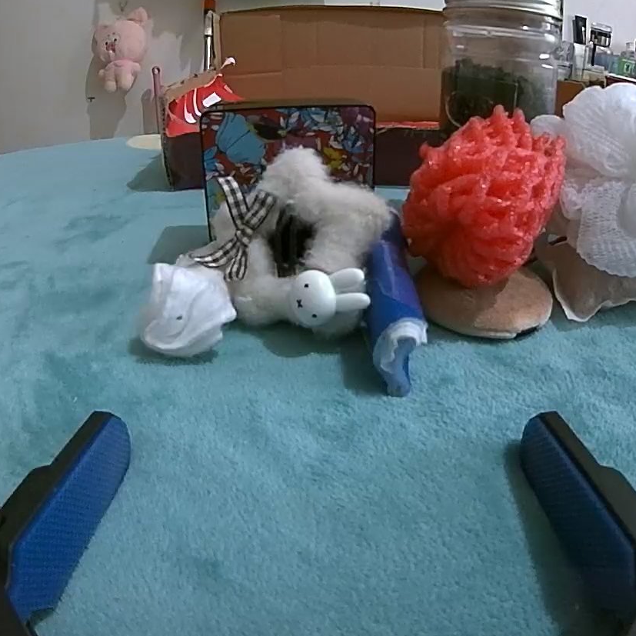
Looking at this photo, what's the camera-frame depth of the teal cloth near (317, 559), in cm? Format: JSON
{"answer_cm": 8.3}
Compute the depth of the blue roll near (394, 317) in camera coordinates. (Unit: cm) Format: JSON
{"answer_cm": 12.4}
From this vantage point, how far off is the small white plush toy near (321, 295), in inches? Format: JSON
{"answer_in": 5.3}
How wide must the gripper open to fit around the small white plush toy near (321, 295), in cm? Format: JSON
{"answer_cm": 1.4}
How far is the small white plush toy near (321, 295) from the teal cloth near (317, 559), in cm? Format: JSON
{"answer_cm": 7.4}
